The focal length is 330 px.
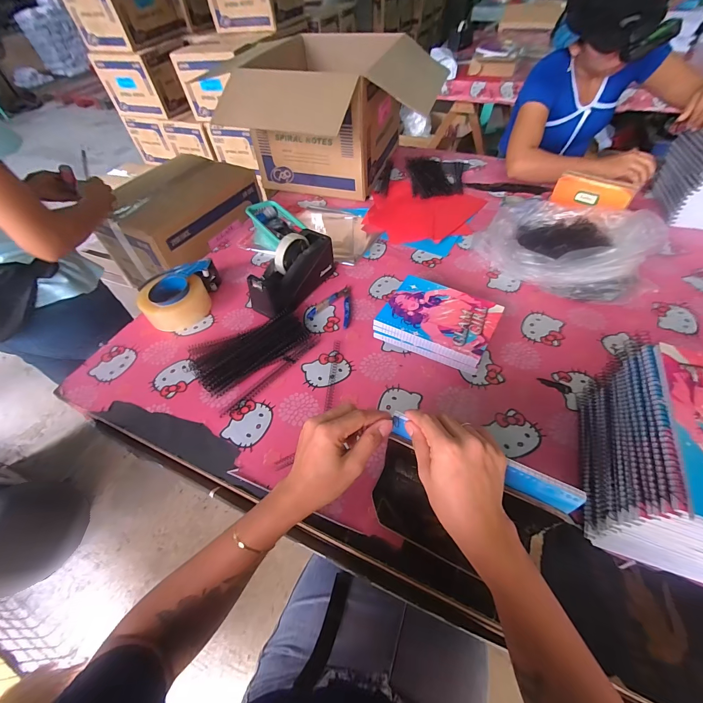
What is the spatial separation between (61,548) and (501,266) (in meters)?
1.801

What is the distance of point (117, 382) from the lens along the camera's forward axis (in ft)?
2.036

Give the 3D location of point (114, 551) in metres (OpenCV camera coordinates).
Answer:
(-0.907, 0.764, 1.267)

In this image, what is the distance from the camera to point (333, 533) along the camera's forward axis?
444mm

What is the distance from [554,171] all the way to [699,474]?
3.053 feet

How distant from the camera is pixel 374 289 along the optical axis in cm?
74.0

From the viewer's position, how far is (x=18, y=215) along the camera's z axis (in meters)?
0.583

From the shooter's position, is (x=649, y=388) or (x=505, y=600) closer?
(x=505, y=600)

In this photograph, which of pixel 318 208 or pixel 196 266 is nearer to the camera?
pixel 196 266

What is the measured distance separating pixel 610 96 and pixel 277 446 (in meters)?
1.369

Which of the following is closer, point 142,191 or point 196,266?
point 196,266

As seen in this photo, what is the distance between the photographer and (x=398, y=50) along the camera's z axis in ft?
3.078

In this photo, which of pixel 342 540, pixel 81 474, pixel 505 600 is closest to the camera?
pixel 505 600

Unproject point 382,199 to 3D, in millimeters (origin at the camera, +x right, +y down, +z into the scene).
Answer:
(92, -455, 988)

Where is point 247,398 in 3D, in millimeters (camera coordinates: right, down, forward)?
(-181, 83, 577)

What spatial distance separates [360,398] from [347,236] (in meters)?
0.495

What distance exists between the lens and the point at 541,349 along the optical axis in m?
0.614

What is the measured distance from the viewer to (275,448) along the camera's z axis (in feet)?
1.714

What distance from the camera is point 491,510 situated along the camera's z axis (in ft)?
0.970

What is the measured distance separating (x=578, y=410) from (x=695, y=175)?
71.4 centimetres

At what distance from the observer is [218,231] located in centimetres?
104.7

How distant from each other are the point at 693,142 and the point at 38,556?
2358 mm

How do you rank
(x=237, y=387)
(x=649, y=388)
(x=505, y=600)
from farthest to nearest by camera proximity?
(x=237, y=387)
(x=649, y=388)
(x=505, y=600)
